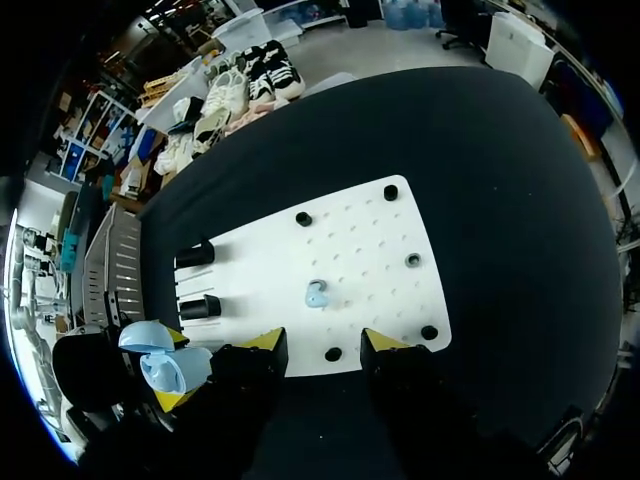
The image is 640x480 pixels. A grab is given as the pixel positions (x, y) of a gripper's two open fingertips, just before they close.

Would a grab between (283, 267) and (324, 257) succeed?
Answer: No

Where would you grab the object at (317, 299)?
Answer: [[303, 296], [344, 288]]

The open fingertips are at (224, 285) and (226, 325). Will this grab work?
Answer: Yes

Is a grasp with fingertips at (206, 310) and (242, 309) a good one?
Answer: Yes

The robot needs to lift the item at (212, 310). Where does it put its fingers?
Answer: [[217, 324], [225, 285]]

